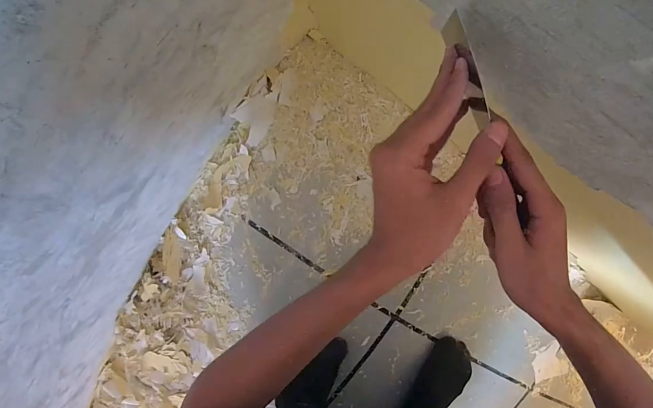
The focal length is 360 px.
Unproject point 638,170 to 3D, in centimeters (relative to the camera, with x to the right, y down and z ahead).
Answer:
(23.6, -2.8, 19.1)

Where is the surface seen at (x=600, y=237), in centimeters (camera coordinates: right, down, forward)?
(32.5, 3.9, 33.0)

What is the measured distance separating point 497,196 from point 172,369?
1.824 feet

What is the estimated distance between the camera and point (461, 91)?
0.212m

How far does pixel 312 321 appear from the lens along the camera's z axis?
0.263m

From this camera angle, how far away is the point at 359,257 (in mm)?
256

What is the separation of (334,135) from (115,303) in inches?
15.86

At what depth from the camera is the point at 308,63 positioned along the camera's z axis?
0.482 meters

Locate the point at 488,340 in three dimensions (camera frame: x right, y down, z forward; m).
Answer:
(0.282, 0.242, 0.546)

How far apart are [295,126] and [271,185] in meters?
0.091

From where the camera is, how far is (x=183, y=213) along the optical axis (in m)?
0.498

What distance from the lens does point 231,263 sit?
1.708ft

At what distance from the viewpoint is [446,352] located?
0.534 m

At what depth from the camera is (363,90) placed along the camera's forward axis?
487mm

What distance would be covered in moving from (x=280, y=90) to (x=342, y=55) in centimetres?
10.2

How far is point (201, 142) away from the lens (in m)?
0.412
